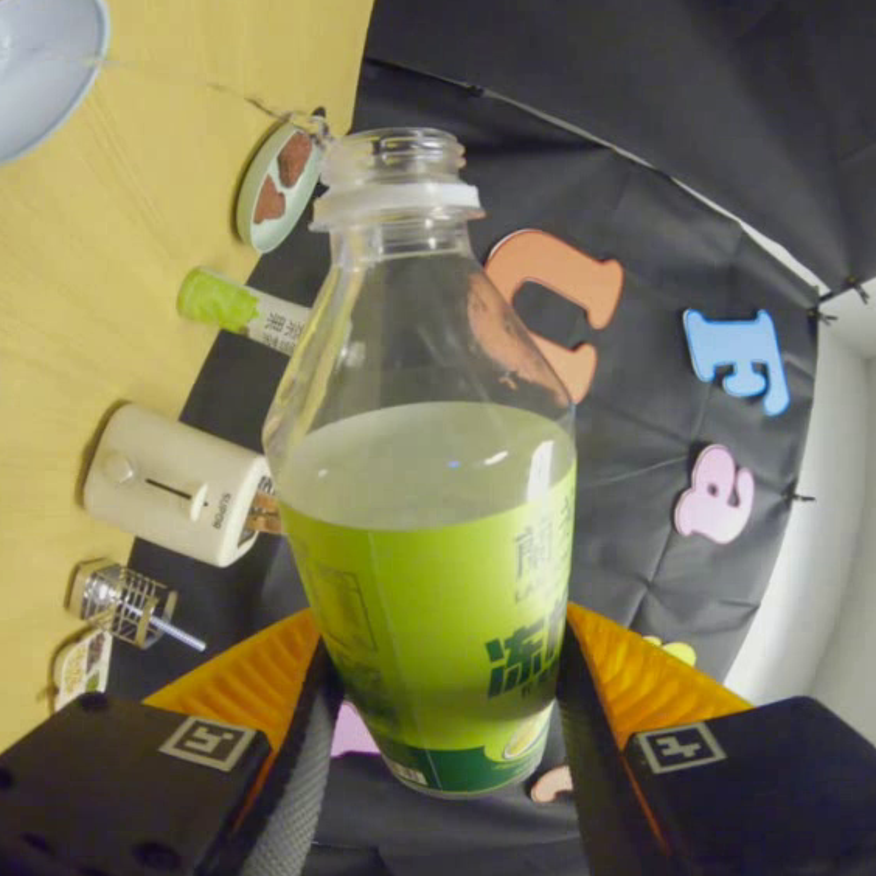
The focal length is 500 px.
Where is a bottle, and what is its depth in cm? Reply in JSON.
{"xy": [418, 429], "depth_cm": 8.4}
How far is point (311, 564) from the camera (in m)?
0.09
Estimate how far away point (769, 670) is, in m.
1.28
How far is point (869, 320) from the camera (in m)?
1.45
